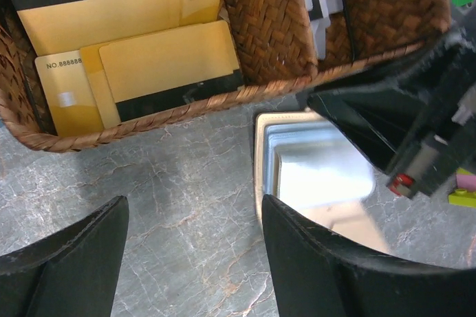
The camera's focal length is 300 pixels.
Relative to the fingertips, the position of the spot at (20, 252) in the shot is lower.
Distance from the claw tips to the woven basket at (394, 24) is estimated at 19.9 cm.
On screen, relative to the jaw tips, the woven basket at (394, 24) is higher.
